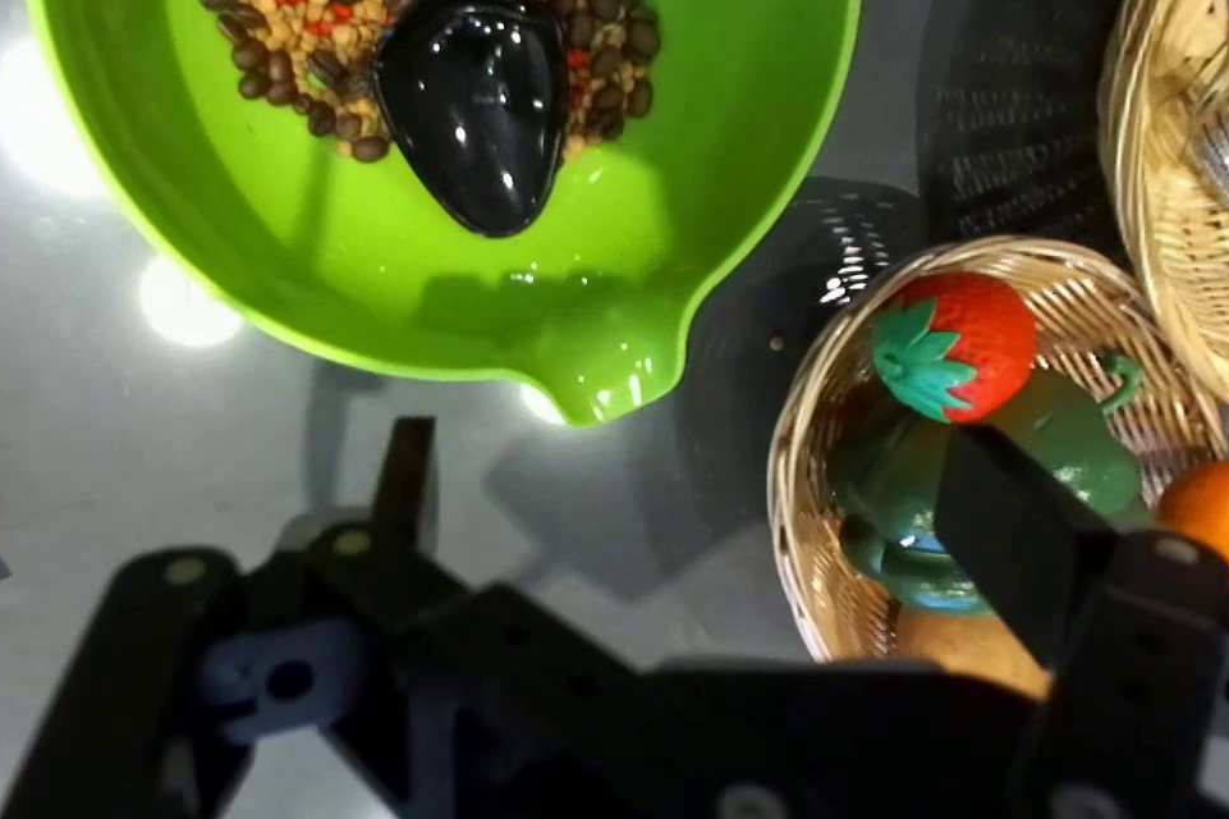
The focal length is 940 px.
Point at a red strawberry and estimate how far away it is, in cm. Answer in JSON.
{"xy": [955, 330], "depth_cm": 27.0}
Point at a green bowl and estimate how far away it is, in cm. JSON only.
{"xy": [312, 234], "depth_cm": 27.6}
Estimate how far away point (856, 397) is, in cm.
34.4
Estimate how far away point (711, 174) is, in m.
0.264
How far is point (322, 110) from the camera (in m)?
0.283
